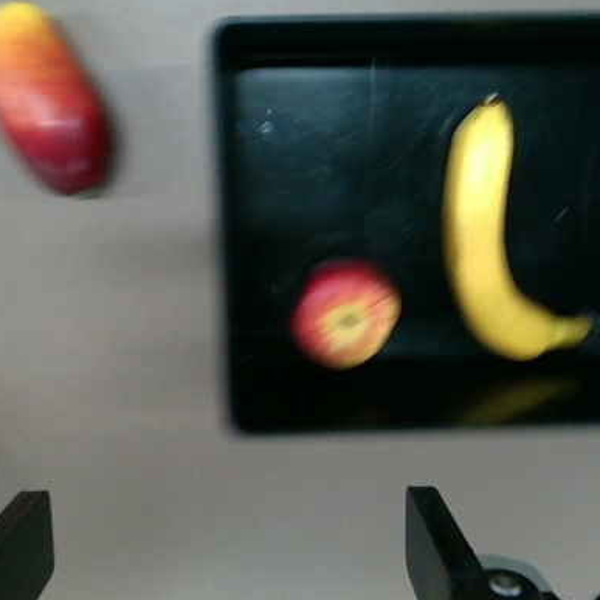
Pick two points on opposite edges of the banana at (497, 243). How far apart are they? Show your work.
Actual size ~ 17.1 cm
Opposite edges: (455, 134), (540, 354)
Apparent size = sqrt((540 - 455)**2 + (354 - 134)**2) = 236 px
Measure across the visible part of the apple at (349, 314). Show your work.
Actual size ~ 6.4 cm
Opposite edges: (301, 291), (388, 334)
Apparent size = sqrt((388 - 301)**2 + (334 - 291)**2) = 97 px
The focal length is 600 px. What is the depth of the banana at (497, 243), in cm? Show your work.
Depth = focal length * actual size / apparent size = 600 * 17.1 / 236 = 43.5 cm
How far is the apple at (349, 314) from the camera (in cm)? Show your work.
Depth = focal length * actual size / apparent size = 600 * 6.4 / 97 = 39.6 cm
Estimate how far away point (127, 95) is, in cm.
41.0
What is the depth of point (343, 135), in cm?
41.7
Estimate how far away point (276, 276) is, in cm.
44.3
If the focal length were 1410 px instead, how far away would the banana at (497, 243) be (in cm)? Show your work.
Depth = focal length * actual size / apparent size = 1410 * 17.1 / 236 = 102.2 cm
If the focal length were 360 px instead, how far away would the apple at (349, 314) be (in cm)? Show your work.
Depth = focal length * actual size / apparent size = 360 * 6.4 / 97 = 23.8 cm
